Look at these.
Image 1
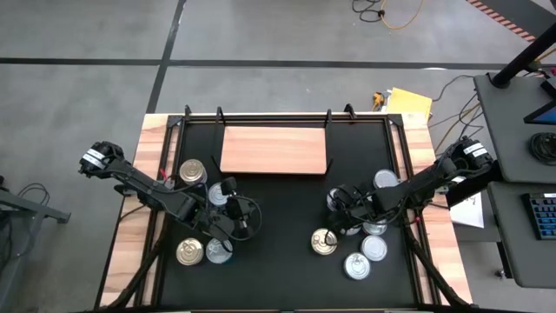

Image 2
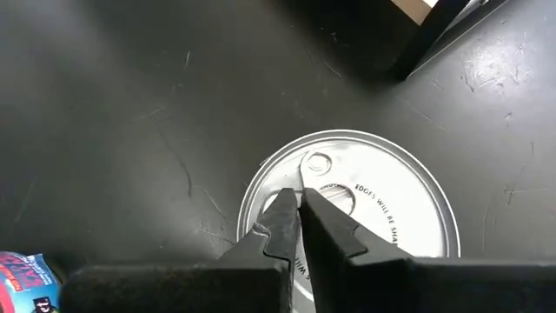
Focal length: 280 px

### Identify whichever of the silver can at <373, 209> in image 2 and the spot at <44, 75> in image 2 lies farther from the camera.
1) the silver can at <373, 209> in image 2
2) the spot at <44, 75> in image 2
2

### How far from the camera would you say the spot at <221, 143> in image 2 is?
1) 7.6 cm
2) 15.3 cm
2

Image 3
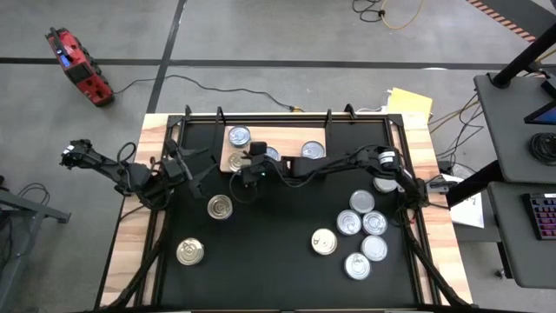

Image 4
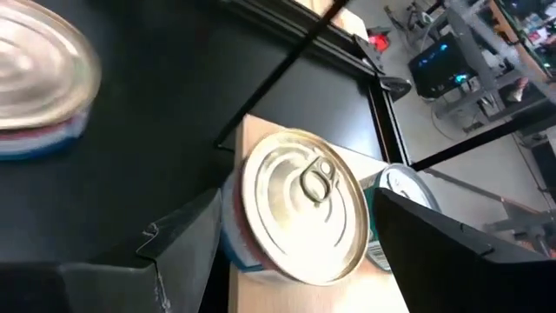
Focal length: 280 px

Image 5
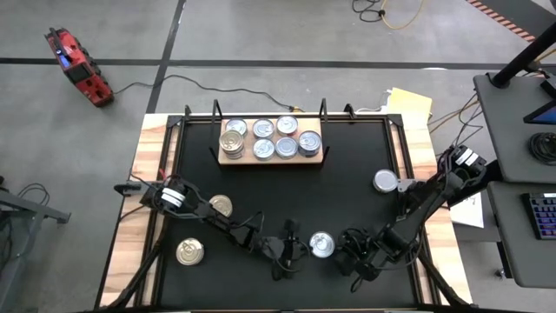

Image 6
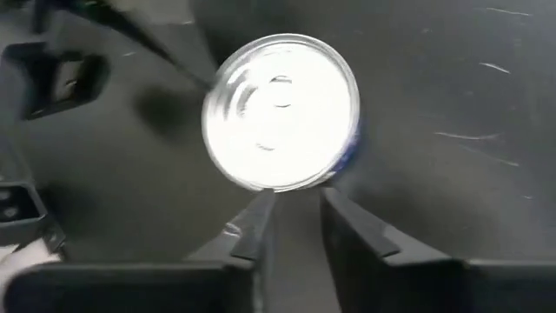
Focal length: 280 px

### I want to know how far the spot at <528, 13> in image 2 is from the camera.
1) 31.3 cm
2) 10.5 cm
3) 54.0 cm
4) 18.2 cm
4

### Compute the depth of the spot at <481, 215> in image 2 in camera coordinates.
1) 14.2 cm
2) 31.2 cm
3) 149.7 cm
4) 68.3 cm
1

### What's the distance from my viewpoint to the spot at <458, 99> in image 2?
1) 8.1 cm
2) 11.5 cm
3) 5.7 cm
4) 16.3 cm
4

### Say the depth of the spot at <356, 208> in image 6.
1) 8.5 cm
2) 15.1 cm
1

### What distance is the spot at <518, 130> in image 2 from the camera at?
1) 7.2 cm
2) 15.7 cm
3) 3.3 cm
2

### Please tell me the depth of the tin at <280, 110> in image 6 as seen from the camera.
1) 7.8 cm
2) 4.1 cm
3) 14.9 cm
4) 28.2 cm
3

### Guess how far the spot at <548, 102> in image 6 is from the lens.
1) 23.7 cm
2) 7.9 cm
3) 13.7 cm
3

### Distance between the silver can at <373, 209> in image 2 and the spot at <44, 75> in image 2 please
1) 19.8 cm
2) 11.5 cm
1

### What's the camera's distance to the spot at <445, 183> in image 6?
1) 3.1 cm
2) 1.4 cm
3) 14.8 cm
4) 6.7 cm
3

